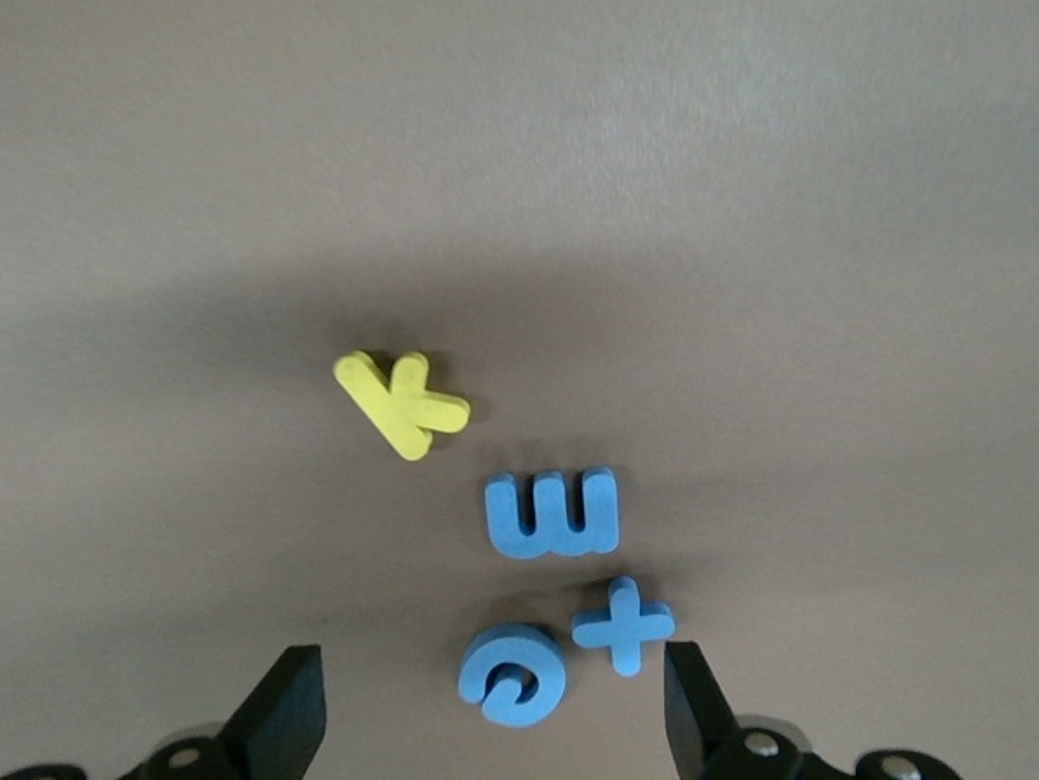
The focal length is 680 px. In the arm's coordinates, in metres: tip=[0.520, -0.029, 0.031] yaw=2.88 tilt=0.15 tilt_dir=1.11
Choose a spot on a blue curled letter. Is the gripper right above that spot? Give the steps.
Blue curled letter: pixel (511, 670)
Going straight down, the gripper lands at: (503, 588)
Offset right in the image ≈ 0.002 m
Offset up in the image ≈ -0.025 m
Image right, in the arm's axes = (cos(yaw), sin(yaw)) = (cos(2.88), sin(2.88)) = (-0.966, 0.259)
Image up, in the arm's axes = (-sin(yaw), cos(yaw)) = (-0.259, -0.966)
Move = offset right × image right + offset up × image up = 0.002 × (-0.966, 0.259) + (-0.025) × (-0.259, -0.966) = (0.005, 0.025) m
Goal = tip + move = (0.520, -0.029) + (0.005, 0.025) = (0.525, -0.004) m
Length of the move = √(0.005² + 0.025²) = 0.025 m
Lined up (within 0.02 m)? 0.025 ≥ 0.02, so no
